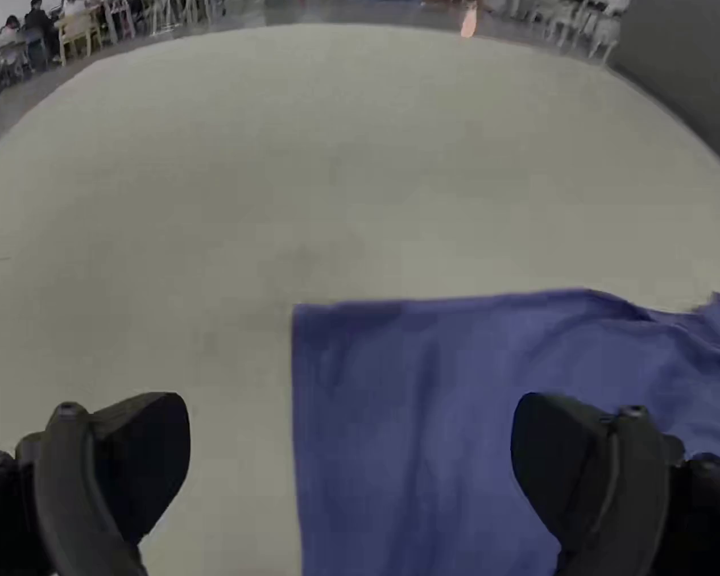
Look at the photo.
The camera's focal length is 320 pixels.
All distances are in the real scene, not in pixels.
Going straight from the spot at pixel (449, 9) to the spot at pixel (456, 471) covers 255 inches.
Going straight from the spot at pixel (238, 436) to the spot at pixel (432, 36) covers 40 inches.
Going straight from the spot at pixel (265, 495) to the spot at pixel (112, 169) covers 17 inches.
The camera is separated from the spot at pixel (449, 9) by 161 inches.
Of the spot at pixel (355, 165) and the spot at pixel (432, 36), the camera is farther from the spot at pixel (432, 36).
